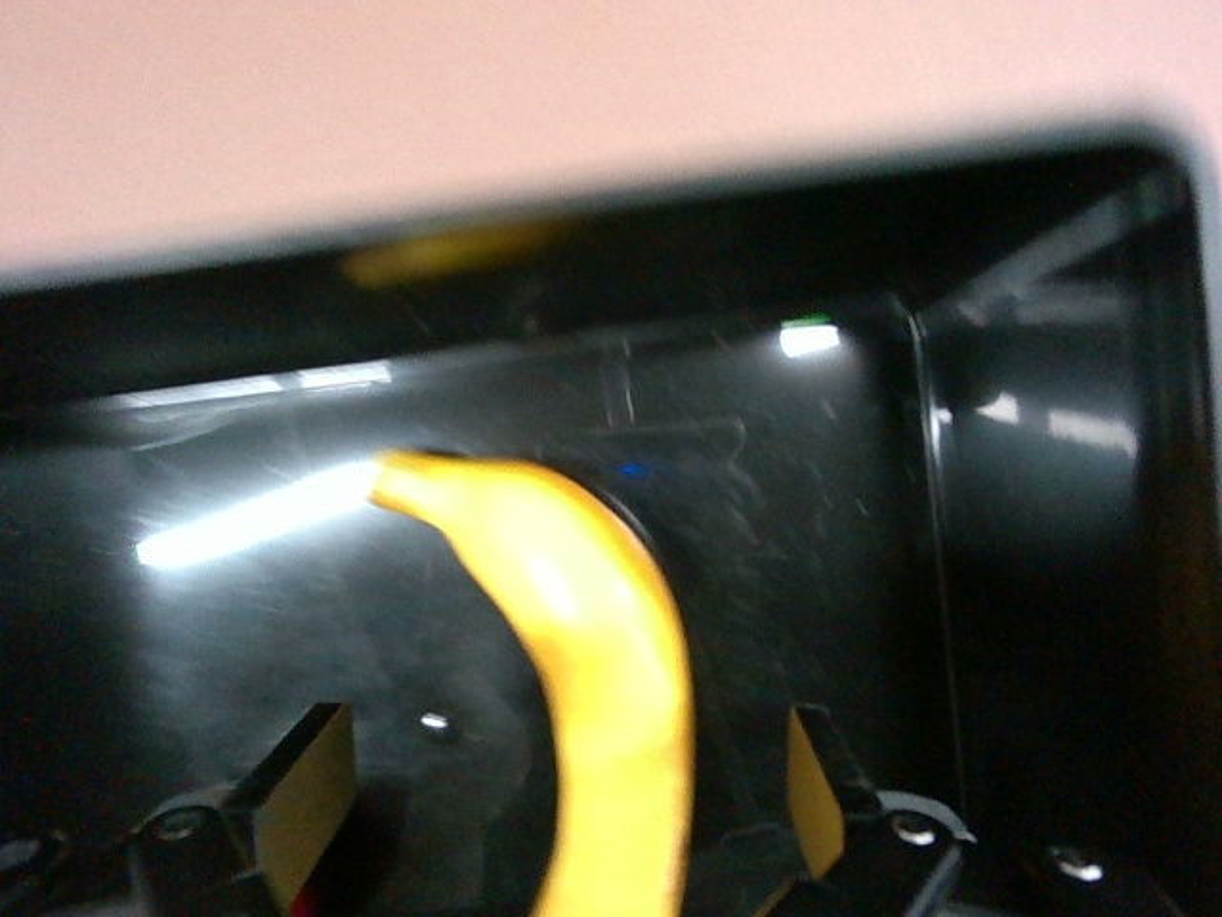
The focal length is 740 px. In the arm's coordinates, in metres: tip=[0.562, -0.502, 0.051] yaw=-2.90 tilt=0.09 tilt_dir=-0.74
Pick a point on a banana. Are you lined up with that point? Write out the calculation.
Banana: at (590, 631)
Where the gripper would land: (579, 717)
Gap right in the picture ≈ 0.003 m
Gap up in the picture ≈ 0.021 m
Picture right, in the arm's axes = (cos(yaw), sin(yaw)) = (cos(-2.90), sin(-2.90)) = (-0.971, -0.239)
Picture up, in the arm's axes = (-sin(yaw), cos(yaw)) = (0.239, -0.971)
Move = gap right × picture right + gap up × picture up = 0.003 × (-0.971, -0.239) + 0.021 × (0.239, -0.971) = (0.002, -0.021) m
Target = tip + move = (0.562, -0.502) + (0.002, -0.021) = (0.564, -0.523) m
Distance to move = √(0.002² + (-0.021)²) = 0.021 m
Lined up (within 0.02 m)? 0.021 ≥ 0.02, so no
